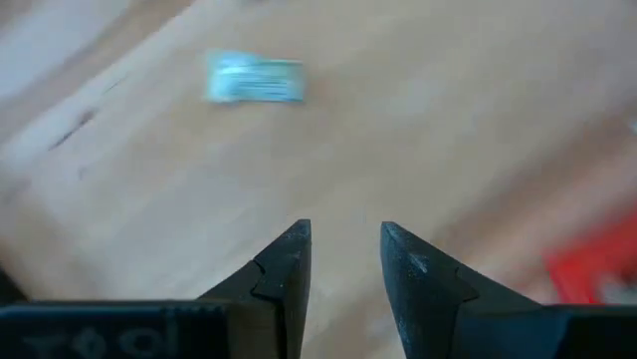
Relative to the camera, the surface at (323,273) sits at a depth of 23.9 centimetres.
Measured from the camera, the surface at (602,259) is 23.7 centimetres away.
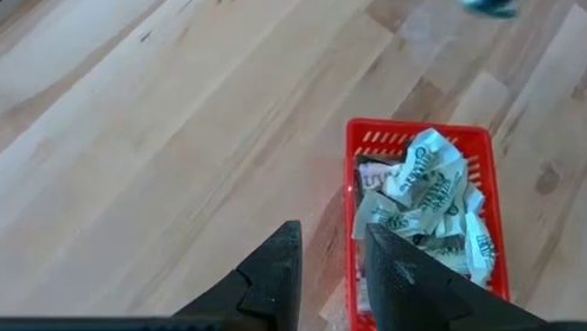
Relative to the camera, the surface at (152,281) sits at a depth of 28.5 centimetres.
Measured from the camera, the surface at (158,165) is 30.8 centimetres away.
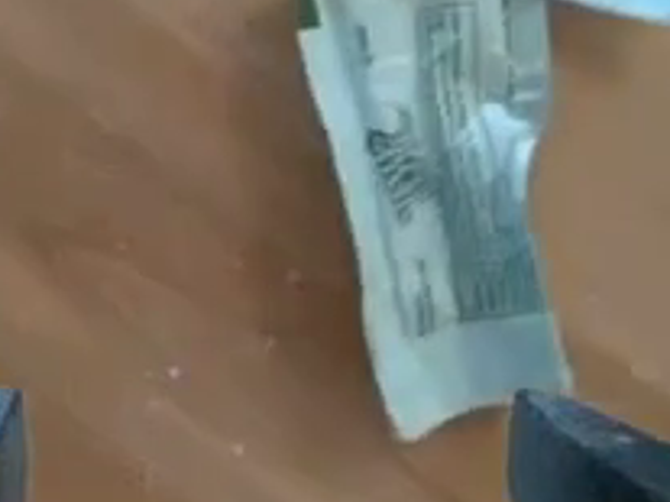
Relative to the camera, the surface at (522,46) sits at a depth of 14.1 centimetres.
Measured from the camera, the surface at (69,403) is 14.3 centimetres away.
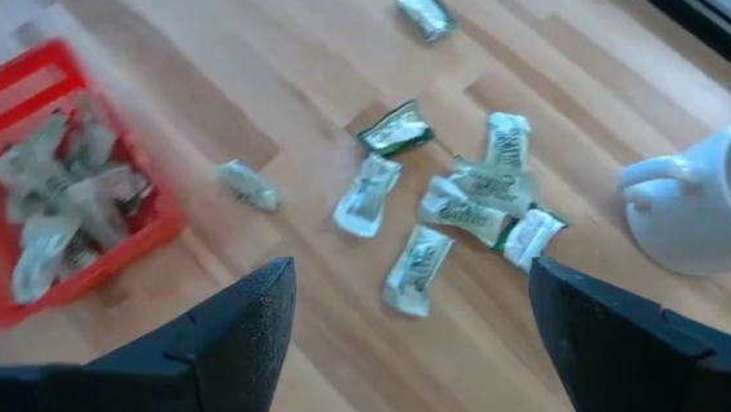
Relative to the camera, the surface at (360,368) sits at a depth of 28.4 centimetres.
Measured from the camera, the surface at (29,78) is 28.8 centimetres away.
